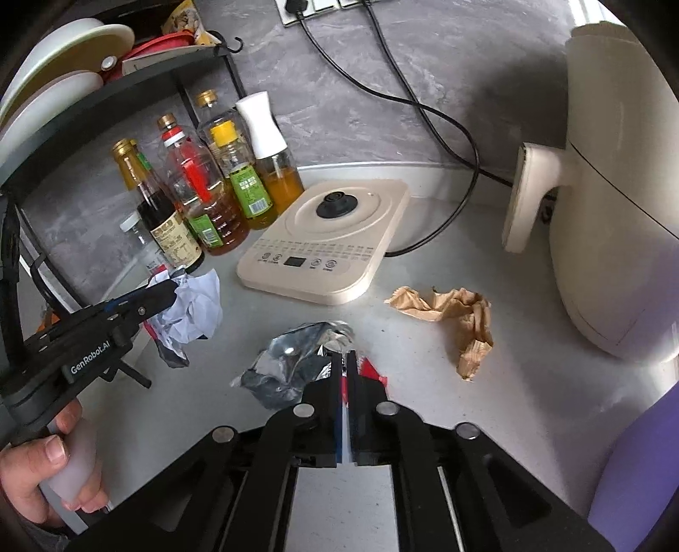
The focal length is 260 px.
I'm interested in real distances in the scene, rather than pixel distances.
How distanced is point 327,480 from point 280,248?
9.81 inches

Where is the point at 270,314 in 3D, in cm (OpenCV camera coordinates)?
(-7.4, 2.5, 27.3)

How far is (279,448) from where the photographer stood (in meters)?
0.060

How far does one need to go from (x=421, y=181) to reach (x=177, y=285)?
1.091 ft

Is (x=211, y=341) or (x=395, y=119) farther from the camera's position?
(x=395, y=119)

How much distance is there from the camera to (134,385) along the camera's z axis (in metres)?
0.247

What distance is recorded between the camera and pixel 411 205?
0.348 meters

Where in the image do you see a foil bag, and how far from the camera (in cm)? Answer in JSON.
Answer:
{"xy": [293, 361], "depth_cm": 14.9}

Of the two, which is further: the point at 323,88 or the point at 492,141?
the point at 323,88

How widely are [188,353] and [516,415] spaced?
33.1 centimetres

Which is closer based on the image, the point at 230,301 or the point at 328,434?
the point at 328,434

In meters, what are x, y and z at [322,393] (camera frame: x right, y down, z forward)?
(-0.006, 0.038, 0.091)

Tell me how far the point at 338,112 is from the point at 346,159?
82 millimetres

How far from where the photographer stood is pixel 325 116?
0.330 meters

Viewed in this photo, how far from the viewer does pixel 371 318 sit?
0.238 m

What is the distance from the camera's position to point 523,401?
0.483 feet

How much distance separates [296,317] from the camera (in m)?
0.260

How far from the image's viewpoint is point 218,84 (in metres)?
0.317
